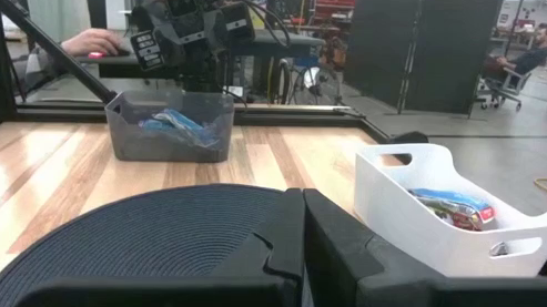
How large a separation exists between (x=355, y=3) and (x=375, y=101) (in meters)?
1.25

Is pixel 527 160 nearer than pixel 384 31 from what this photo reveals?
Yes

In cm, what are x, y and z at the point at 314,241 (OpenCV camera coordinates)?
(1.0, 2.0, 8.5)

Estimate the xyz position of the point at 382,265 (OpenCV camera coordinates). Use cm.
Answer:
(1.9, 1.9, 6.3)

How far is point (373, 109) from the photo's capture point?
4.28m

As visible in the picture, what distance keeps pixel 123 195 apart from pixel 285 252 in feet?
1.45

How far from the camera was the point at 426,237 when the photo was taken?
1.049 ft

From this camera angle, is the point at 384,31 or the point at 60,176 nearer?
the point at 60,176

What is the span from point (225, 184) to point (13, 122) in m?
0.48

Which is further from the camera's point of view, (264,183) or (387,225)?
(264,183)

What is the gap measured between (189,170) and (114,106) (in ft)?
0.53

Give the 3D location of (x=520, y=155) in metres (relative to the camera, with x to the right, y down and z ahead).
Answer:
(2.236, 0.018, 3.270)

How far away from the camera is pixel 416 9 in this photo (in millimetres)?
3778

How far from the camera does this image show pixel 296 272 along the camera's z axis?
0.200 ft

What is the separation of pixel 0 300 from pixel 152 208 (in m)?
0.17

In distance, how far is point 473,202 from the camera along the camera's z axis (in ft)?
1.36

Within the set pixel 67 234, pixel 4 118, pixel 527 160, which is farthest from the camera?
pixel 527 160

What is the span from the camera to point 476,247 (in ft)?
1.00

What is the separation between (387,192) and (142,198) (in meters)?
0.29

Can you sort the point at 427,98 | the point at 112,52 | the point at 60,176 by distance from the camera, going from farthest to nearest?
the point at 427,98 → the point at 112,52 → the point at 60,176

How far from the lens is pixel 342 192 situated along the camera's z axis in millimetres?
518

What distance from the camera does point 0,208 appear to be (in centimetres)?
41.4

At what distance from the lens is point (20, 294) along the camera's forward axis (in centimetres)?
29.7
